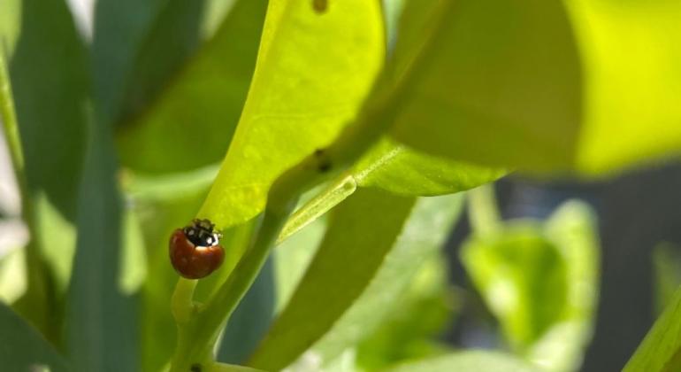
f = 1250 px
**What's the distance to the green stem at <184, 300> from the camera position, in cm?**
10.7 cm.

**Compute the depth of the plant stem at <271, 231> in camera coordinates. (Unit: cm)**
The depth is 9.9 cm.

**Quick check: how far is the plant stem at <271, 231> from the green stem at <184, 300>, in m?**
Approximately 0.013 m.

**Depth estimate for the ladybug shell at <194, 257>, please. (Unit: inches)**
That's 4.2 in.

